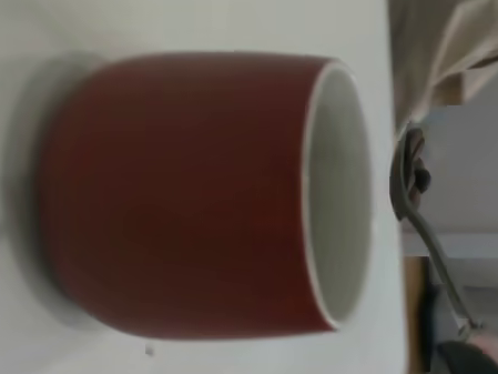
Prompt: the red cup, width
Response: Around 118 millimetres

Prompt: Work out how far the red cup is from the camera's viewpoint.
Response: Around 187 millimetres

